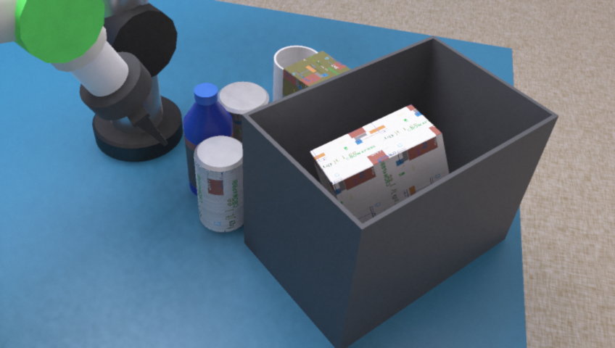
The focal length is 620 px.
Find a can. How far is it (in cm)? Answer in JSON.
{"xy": [220, 183], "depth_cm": 77.4}
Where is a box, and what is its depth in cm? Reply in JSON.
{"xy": [382, 162], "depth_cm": 66.0}
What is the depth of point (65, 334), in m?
0.720
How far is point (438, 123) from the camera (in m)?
0.873
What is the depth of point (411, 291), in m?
0.753
